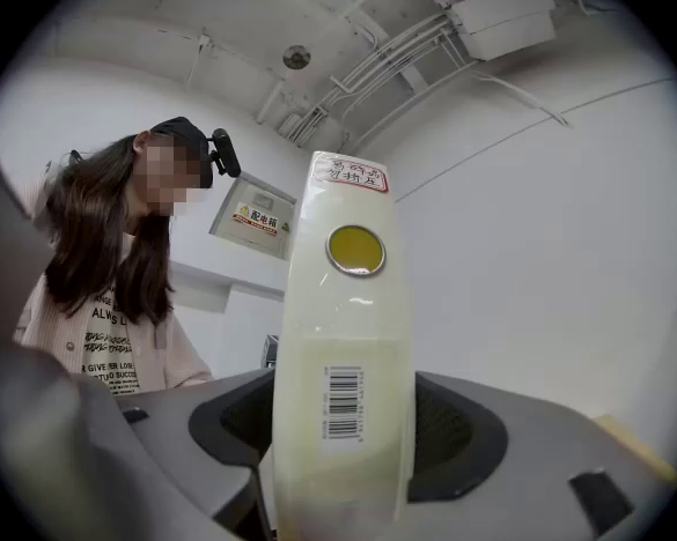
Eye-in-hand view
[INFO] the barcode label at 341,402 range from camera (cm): 6.7
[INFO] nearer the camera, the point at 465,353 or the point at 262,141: point at 465,353
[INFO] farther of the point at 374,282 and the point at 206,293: point at 206,293
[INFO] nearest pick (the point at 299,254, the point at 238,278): point at 299,254
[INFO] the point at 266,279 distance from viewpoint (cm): 85.7
